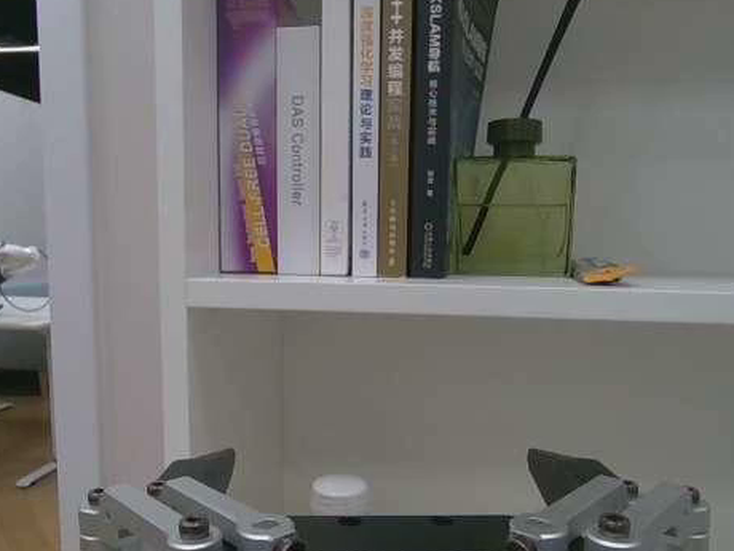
What's the distance to point (125, 430) from the camera position?
A. 1.267 meters
B. 0.663 meters
B. 0.663 meters
Which is closer to where the photo was taken from, point (281, 467) or point (554, 269)?
A. point (554, 269)
B. point (281, 467)
A. point (554, 269)
Give me the depth of point (61, 96).
A. 0.636 meters
B. 1.319 meters
A. 0.636 meters
Give the depth of point (308, 296) relative to the camera.
A. 0.385 meters
B. 0.190 meters
A. 0.385 meters
What distance is point (332, 457) from the camera at?
A. 0.635 meters
B. 0.354 meters
A. 0.635 meters
